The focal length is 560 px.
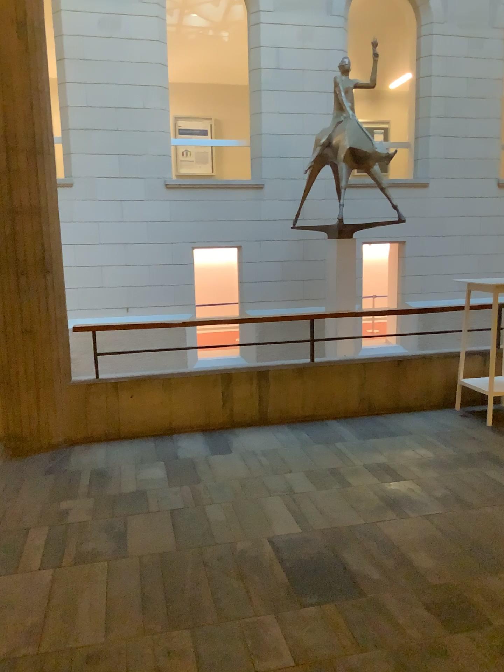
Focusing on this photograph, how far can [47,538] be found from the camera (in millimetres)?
2973

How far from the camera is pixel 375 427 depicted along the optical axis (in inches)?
183

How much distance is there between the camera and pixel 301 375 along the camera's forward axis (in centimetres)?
488

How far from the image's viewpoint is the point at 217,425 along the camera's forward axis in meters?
4.72

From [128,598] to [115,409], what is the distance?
2.20 m

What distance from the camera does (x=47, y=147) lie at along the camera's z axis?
160 inches

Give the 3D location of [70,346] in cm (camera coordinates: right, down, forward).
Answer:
(-143, 14, 443)

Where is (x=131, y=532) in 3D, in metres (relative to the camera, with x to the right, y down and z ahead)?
(-0.64, 1.10, 3.00)

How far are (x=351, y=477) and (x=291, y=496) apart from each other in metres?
0.48

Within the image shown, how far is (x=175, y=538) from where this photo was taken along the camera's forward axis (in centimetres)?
294

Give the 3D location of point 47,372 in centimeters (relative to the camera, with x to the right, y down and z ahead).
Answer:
(-155, 34, 425)

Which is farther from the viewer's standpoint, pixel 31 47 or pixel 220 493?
pixel 31 47

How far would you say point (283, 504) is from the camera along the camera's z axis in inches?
130

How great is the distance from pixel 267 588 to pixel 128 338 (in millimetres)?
2602

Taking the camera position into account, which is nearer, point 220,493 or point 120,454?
point 220,493

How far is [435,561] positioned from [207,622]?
114 centimetres

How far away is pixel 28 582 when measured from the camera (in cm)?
257

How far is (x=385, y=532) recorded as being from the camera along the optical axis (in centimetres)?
294

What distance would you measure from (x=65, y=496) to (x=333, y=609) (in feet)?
6.15

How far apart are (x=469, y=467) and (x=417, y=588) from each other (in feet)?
4.91
